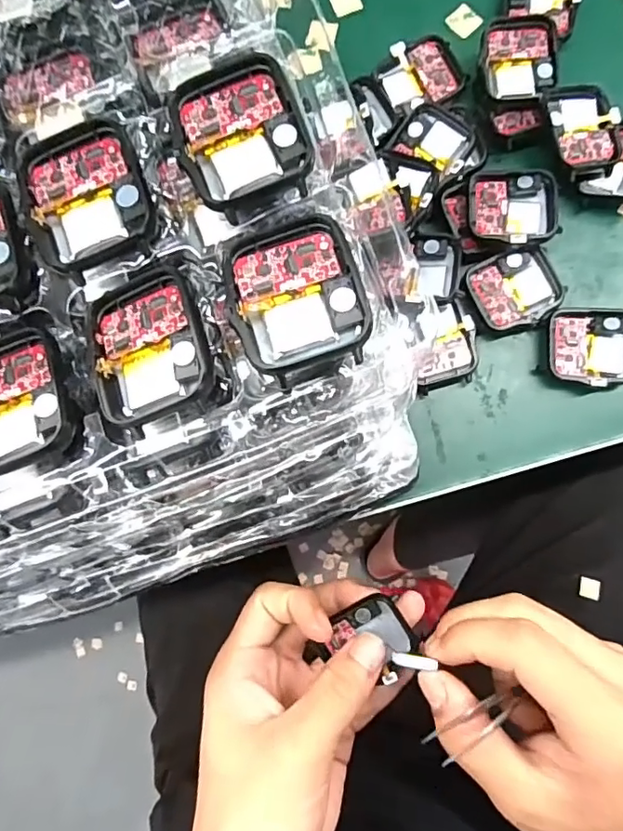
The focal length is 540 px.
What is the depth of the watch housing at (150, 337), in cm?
16.3
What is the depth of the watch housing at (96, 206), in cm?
16.8
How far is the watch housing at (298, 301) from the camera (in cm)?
15.8
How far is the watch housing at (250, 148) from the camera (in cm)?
16.5
